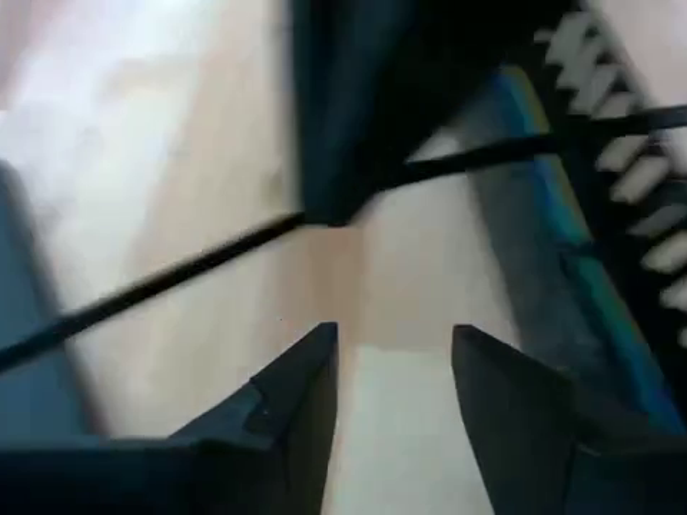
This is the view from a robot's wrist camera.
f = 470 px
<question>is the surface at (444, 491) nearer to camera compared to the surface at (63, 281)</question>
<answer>yep</answer>
